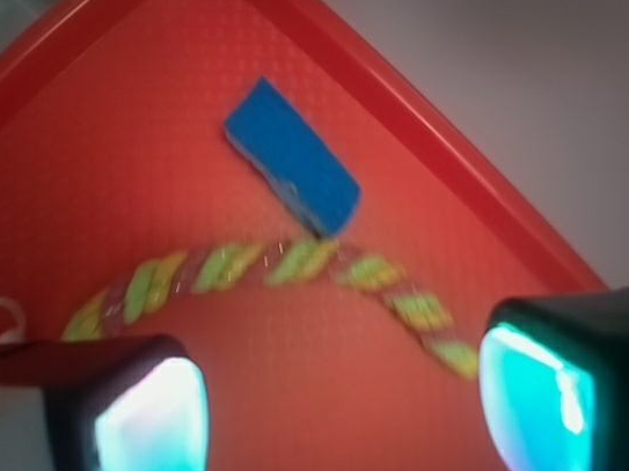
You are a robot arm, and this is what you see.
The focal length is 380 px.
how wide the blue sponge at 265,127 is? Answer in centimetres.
3.0 cm

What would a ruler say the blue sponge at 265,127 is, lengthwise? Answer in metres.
0.069 m

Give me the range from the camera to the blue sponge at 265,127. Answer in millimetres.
167 mm

